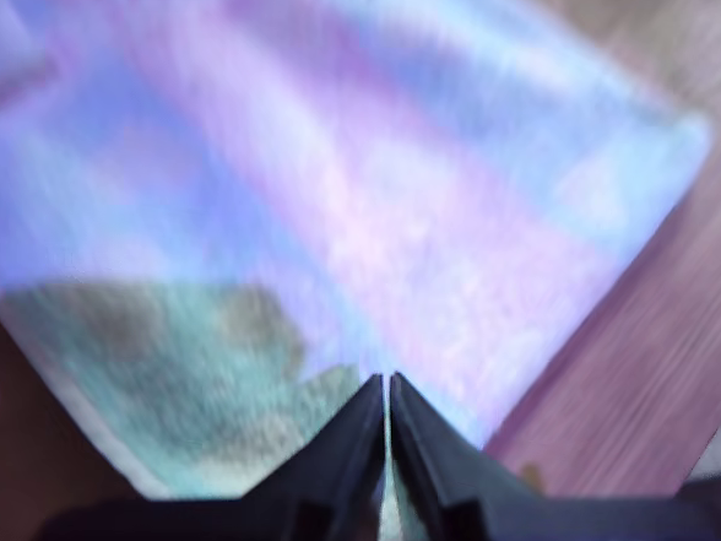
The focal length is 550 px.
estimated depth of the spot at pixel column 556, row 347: 0.197 m
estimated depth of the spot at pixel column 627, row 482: 0.187 m
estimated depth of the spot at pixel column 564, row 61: 0.246 m
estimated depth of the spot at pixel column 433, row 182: 0.209 m
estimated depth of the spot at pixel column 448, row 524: 0.071 m
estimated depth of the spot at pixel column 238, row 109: 0.195 m
